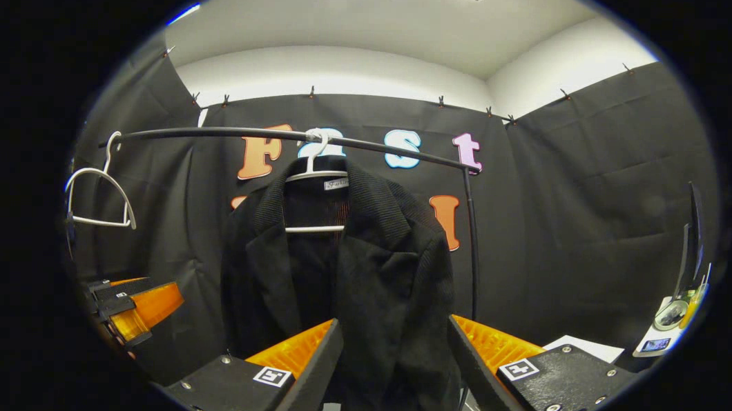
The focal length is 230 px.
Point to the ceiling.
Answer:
[358,25]

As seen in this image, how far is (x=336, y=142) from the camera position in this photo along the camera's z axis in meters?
0.401

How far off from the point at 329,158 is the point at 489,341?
1.139 ft

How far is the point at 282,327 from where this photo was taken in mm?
267

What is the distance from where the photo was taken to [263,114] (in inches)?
41.62

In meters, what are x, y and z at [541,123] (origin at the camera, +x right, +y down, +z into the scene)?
(1.063, -0.612, 0.963)

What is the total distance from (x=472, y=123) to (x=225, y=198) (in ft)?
4.802

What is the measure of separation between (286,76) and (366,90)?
650 mm

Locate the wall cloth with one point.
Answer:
(585,225)

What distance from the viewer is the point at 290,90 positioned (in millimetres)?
1368

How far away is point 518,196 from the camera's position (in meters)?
1.113

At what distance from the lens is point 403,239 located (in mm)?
280

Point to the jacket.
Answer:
[358, 288]

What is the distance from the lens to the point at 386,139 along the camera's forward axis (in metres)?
1.089

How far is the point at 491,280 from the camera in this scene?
988 millimetres

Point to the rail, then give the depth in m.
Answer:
[219,132], 0.300 m

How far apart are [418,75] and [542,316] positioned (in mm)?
2337

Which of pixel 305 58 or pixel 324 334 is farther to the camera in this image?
pixel 305 58

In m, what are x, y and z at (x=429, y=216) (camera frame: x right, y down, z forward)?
(0.088, 0.016, 0.294)

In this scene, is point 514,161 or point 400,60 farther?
point 400,60
